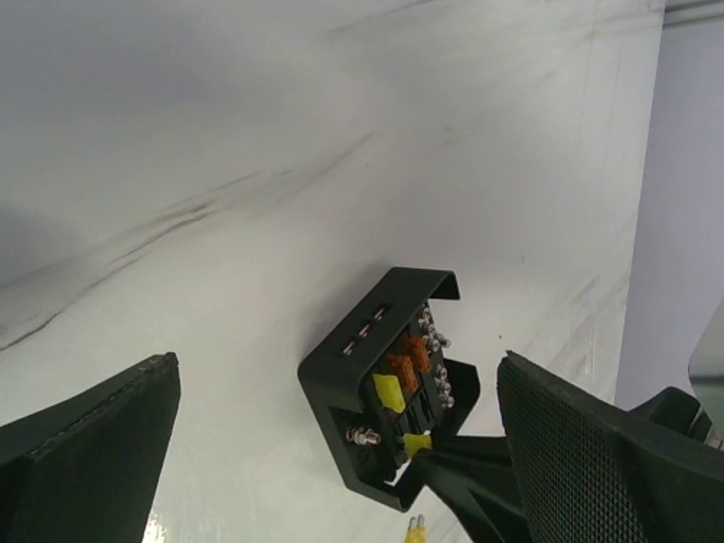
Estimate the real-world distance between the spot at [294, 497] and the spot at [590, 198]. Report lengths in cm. 42
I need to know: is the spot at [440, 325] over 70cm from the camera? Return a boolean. false
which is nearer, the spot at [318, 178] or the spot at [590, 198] spot at [318, 178]
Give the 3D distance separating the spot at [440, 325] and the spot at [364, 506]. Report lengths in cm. 11
